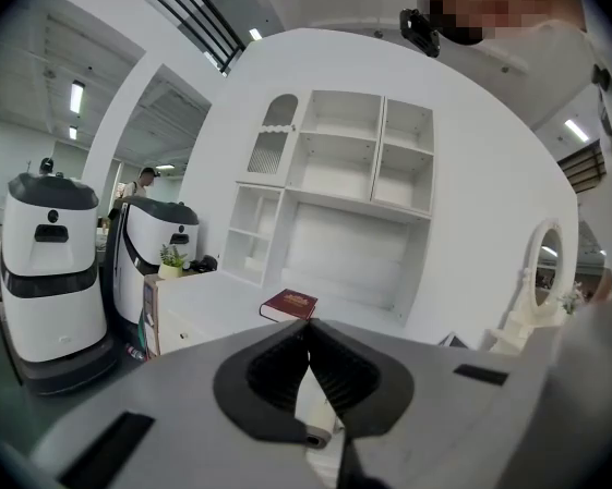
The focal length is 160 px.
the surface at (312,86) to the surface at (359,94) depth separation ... 27 centimeters
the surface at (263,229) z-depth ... 113 centimeters
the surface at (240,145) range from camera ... 124 centimeters
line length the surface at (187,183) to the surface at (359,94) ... 174 centimeters
